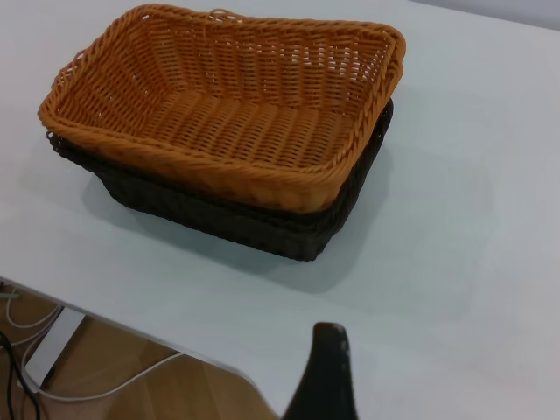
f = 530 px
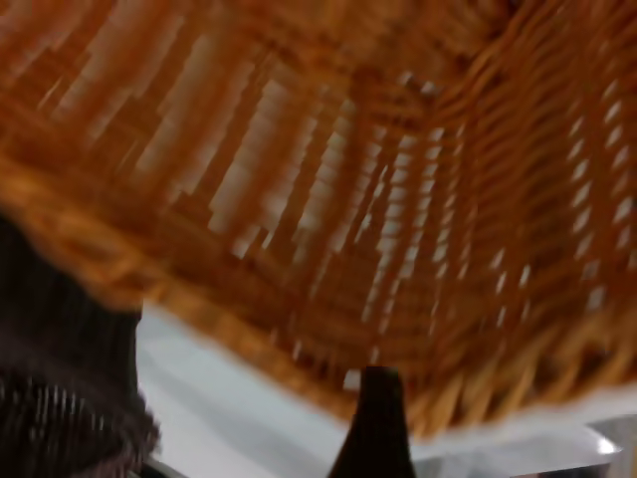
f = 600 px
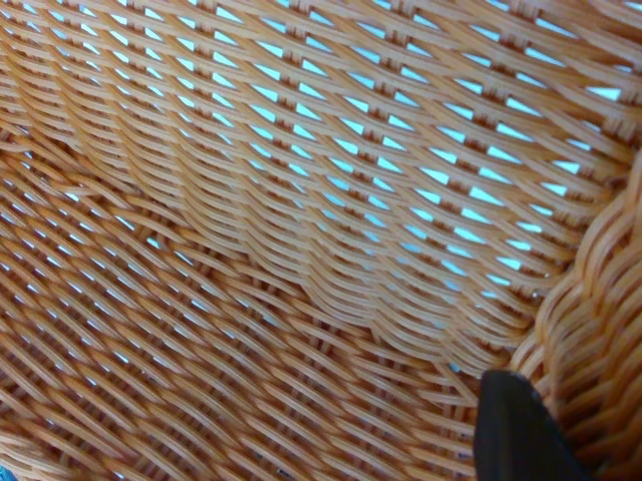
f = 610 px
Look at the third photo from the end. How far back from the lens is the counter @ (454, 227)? 53.5 cm
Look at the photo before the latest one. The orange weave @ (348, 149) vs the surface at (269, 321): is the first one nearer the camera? no
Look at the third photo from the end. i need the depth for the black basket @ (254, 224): 46.3 cm
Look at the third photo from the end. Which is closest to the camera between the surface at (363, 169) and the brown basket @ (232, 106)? the surface at (363, 169)
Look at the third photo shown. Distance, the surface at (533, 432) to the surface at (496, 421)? 0.8 cm
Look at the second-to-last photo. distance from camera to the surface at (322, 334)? 16.6 cm
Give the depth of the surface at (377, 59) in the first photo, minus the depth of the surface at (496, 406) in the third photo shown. 37.9 cm
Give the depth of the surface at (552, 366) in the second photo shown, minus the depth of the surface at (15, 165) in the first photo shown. -50.4 cm
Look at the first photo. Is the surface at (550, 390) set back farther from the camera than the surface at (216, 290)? no
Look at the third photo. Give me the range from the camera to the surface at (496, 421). 10.5 cm
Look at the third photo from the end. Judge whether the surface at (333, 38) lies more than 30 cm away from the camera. yes
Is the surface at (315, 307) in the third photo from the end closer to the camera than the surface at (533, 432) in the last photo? no
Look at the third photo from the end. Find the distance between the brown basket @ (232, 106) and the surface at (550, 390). 41.0 cm
